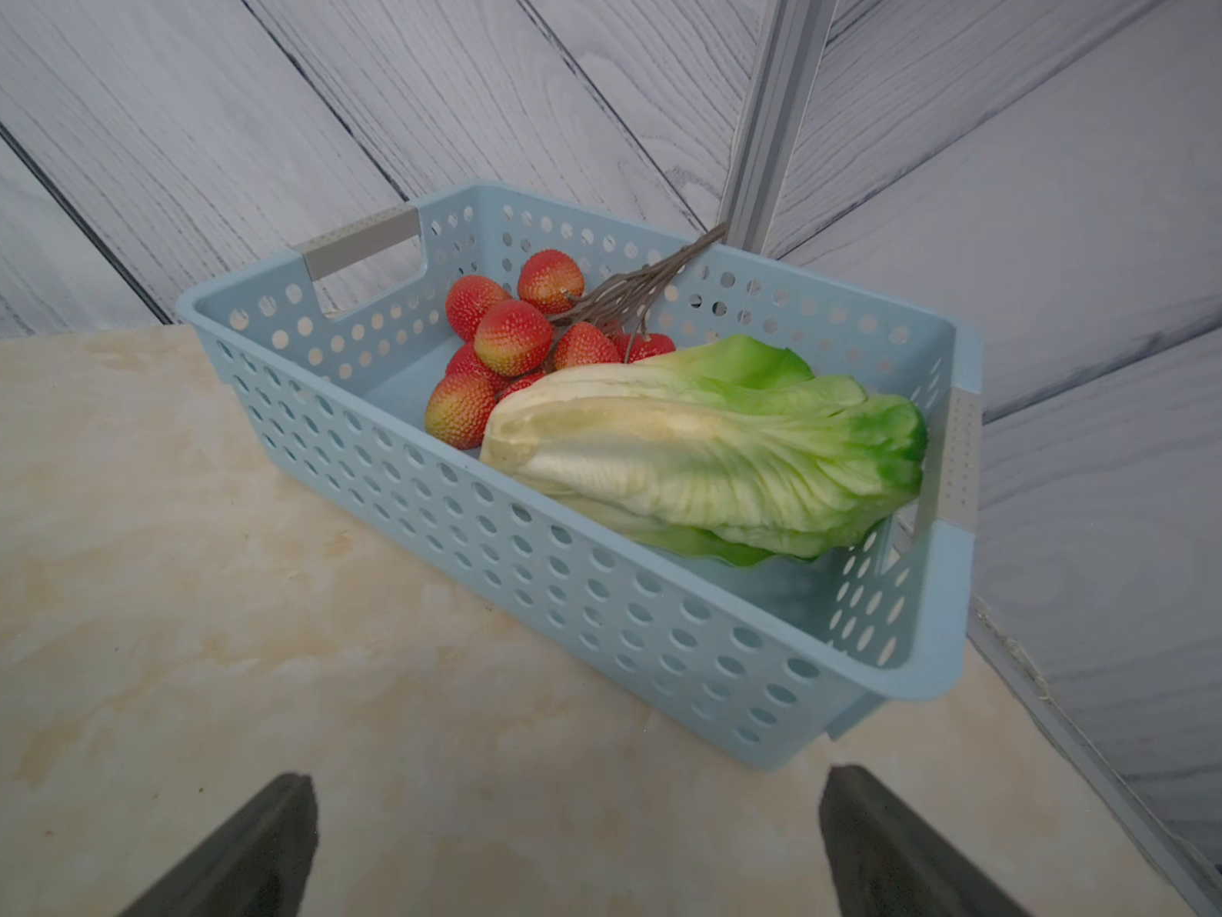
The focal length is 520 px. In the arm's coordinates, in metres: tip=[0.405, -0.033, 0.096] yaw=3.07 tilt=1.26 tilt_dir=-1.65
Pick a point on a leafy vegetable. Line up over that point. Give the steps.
Leafy vegetable: pixel (730, 457)
Going straight down, the gripper lands at: (550, 882)
Gap right in the picture ≈ 0.059 m
Gap up in the picture ≈ 0.104 m
Picture right, in the arm's axes = (cos(yaw), sin(yaw)) = (cos(3.07), sin(3.07)) = (-0.997, 0.072)
Picture up, in the arm's axes = (-sin(yaw), cos(yaw)) = (-0.072, -0.997)
Move = gap right × picture right + gap up × picture up = 0.059 × (-0.997, 0.072) + 0.104 × (-0.072, -0.997) = (-0.066, -0.099) m
Goal = tip + move = (0.405, -0.033) + (-0.066, -0.099) = (0.339, -0.132) m
Length of the move = √((-0.066)² + (-0.099)²) = 0.119 m
Lined up already (within 0.02 m)? 0.119 ≥ 0.02, so no
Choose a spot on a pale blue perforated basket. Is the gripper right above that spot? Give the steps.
Pale blue perforated basket: pixel (765, 652)
Going straight down, the gripper lands at: (550, 882)
Gap right in the picture ≈ 0.052 m
Gap up in the picture ≈ 0.034 m
Picture right, in the arm's axes = (cos(yaw), sin(yaw)) = (cos(3.07), sin(3.07)) = (-0.997, 0.072)
Picture up, in the arm's axes = (-sin(yaw), cos(yaw)) = (-0.072, -0.997)
Move = gap right × picture right + gap up × picture up = 0.052 × (-0.997, 0.072) + 0.034 × (-0.072, -0.997) = (-0.054, -0.030) m
Goal = tip + move = (0.405, -0.033) + (-0.054, -0.030) = (0.351, -0.063) m
Length of the move = √((-0.054)² + (-0.030)²) = 0.062 m
Lined up (within 0.02 m)? 0.062 ≥ 0.02, so no
